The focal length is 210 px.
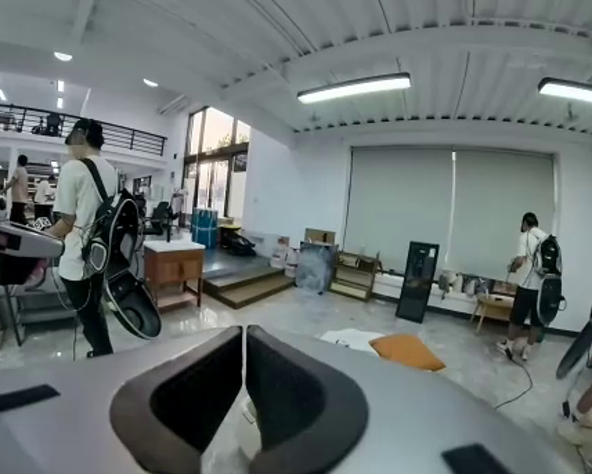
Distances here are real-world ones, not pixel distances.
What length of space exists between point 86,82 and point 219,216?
5904 mm

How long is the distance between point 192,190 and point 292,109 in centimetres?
463.8

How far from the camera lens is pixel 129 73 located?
141.8 centimetres

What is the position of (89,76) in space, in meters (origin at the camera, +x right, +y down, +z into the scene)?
(-5.459, -4.583, 3.120)

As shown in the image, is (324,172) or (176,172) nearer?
(324,172)

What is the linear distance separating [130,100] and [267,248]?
715.5cm

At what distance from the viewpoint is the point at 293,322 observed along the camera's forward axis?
238.4cm

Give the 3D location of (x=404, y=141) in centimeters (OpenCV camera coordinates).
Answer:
(183.7, -152.6, 323.4)

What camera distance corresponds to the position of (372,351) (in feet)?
5.093

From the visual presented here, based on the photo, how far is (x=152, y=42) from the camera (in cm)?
130.6

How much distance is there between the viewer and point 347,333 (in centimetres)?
183.9

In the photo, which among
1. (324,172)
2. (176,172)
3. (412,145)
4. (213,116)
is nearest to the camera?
(412,145)

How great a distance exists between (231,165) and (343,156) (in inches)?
124.57

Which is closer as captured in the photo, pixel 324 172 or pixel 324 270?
pixel 324 270

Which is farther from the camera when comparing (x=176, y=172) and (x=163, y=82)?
(x=176, y=172)

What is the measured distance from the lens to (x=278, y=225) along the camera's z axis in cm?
441.5

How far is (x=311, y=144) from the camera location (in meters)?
3.997

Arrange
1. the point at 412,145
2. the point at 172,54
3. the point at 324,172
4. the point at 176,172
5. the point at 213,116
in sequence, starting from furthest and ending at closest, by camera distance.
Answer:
the point at 176,172, the point at 213,116, the point at 324,172, the point at 412,145, the point at 172,54

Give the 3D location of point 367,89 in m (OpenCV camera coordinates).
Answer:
(0.763, -1.432, 1.836)

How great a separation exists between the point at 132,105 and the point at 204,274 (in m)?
7.170

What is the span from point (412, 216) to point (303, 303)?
2.248 metres

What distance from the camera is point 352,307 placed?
3.060 metres

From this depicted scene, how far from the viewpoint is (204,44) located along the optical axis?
152.4 centimetres
